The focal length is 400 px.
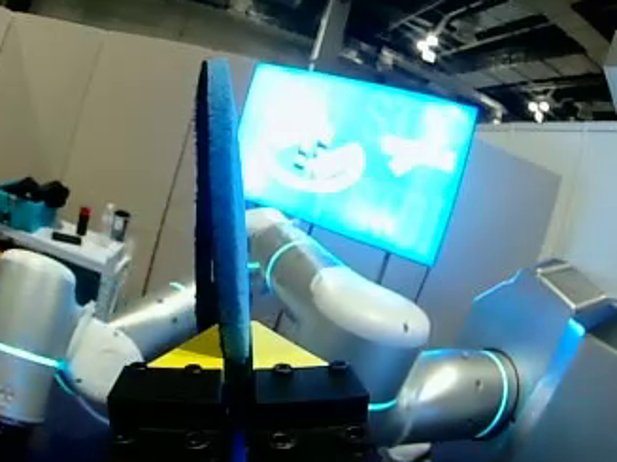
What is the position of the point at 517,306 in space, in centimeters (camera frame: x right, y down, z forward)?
(28.8, 11.0, 48.7)

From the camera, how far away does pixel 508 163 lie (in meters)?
2.327

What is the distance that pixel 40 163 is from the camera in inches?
81.61

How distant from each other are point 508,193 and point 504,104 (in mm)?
5830

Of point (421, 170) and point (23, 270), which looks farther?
point (421, 170)

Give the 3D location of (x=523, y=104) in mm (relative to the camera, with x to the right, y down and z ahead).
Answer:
(4387, -2285, 6850)

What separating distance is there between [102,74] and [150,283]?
1315 millimetres

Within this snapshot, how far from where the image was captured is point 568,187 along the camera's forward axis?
2359 mm

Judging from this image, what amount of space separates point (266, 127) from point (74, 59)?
139.2cm

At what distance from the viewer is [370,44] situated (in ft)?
21.740

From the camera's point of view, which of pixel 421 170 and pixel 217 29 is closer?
pixel 421 170

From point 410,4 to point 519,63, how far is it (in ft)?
7.121

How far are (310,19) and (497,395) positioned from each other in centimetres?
706.0

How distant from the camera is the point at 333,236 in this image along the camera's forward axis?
2.315 m

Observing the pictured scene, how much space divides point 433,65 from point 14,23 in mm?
6733

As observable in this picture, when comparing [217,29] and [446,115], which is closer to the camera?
[446,115]

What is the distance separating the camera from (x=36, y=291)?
0.340 meters

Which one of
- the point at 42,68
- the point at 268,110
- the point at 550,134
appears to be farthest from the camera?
the point at 550,134

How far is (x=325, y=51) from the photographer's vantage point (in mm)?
5672

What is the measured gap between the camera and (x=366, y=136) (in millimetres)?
1612

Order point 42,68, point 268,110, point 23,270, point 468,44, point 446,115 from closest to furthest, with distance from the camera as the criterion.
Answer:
point 23,270 < point 446,115 < point 268,110 < point 42,68 < point 468,44

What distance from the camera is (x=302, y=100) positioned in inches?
67.33

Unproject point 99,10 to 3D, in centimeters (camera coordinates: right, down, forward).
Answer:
(-364.8, -388.0, 556.7)
